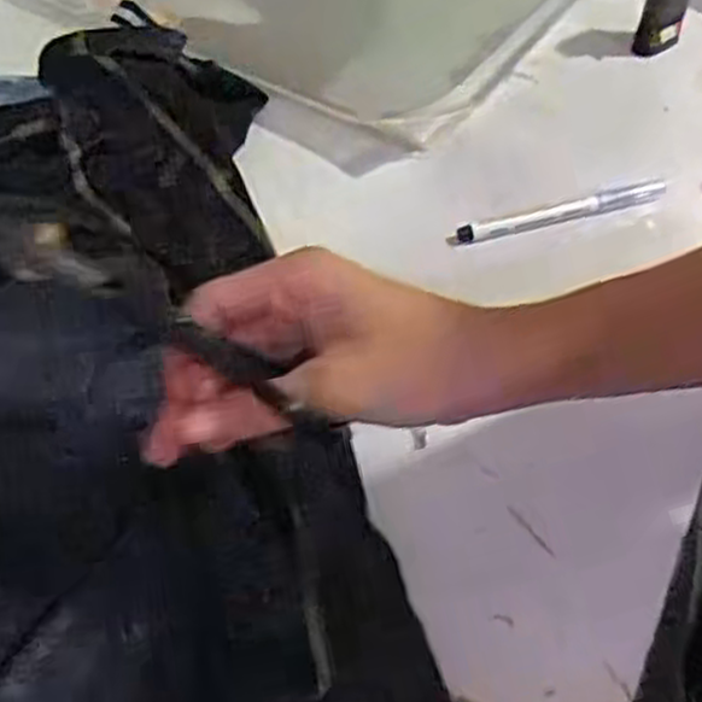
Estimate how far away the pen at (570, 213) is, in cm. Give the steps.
Edge pixels: (447, 242), (666, 187)
Physical span across the line of sight ≈ 14.2 cm
Span in the image = √((666 - 447)² + (242 - 187)²) = 226 px
Focal length ≈ 940 px
Depth = focal length × physical span / span in the image = 940 × 14.2 / 226 = 59.1 cm
